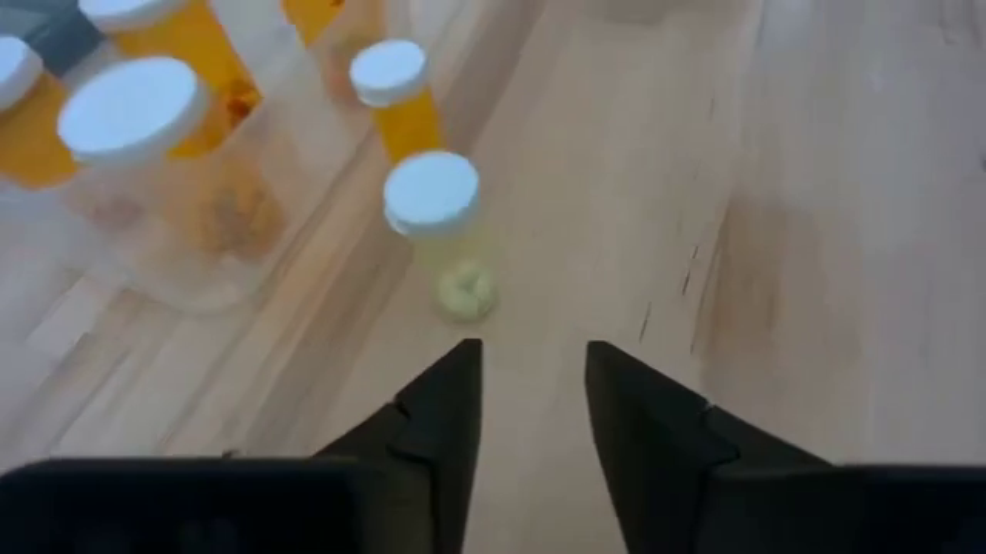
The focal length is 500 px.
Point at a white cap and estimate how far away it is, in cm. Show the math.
Pixel: (134, 110)
Edges: (74, 154), (191, 69)
Apparent span = sqrt((191 - 74)**2 + (154 - 69)**2) = 145 px
Real span ~ 4.3 cm
Depth = focal length * real span / apparent span = 500 * 4.3 / 145 = 14.8 cm
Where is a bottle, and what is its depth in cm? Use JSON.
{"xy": [433, 182], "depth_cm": 13.7}
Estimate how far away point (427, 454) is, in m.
0.06
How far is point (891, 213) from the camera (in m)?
0.18
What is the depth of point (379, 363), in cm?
17.8
